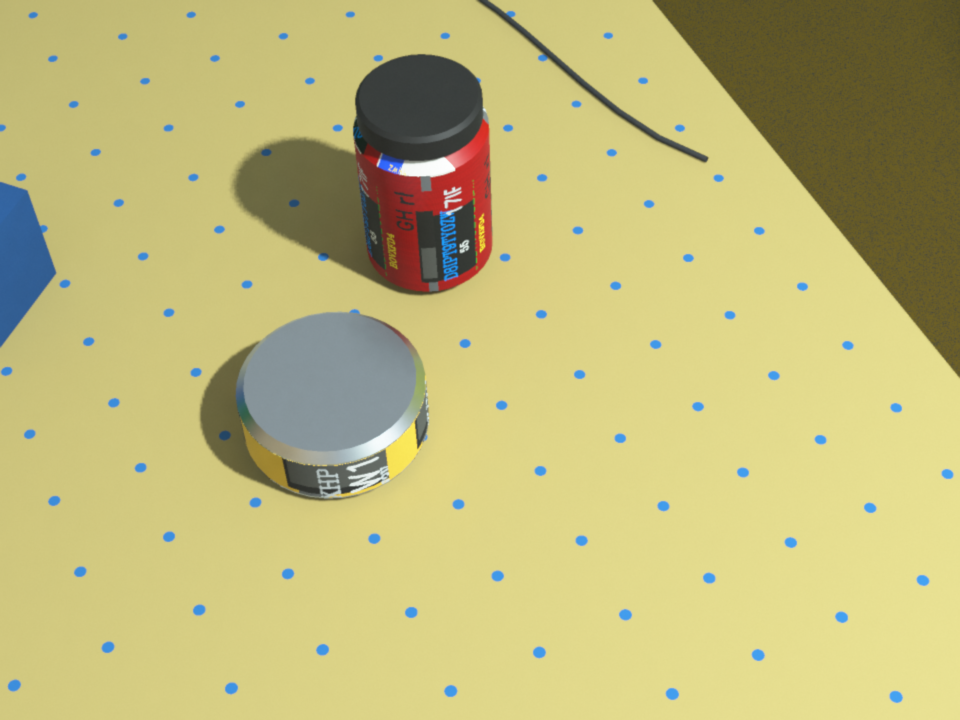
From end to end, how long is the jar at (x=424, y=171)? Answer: 4.5 inches
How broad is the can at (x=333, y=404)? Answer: 3.3 inches
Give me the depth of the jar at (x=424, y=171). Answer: 29.2 inches
